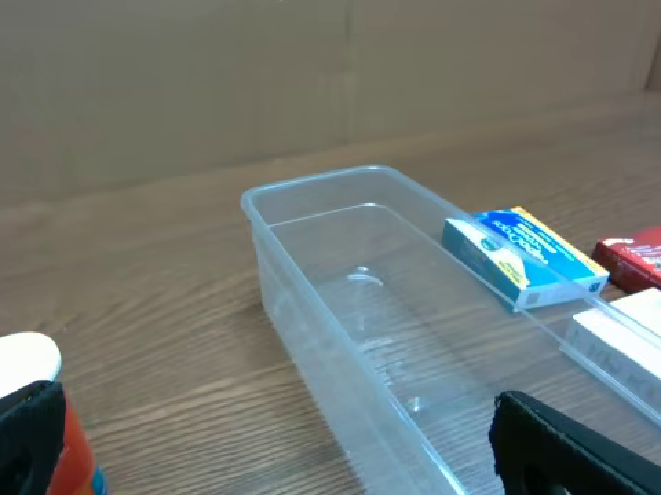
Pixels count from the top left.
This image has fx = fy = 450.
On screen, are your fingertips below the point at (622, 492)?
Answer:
No.
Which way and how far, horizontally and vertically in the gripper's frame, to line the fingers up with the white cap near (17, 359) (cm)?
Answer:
Move the gripper 9.0 centimetres left and 3.1 centimetres down.
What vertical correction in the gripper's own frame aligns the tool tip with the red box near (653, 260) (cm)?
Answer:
In the tool frame, the vertical correction needed to align with the red box near (653, 260) is 9.6 centimetres down.
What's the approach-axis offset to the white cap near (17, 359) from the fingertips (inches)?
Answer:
2.0 inches from the fingertips.
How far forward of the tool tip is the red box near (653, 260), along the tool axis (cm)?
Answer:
Close to 25.2 centimetres.
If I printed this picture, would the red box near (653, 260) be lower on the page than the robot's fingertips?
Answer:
No.
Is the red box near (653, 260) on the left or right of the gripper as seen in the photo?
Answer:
It's right for the red box near (653, 260).
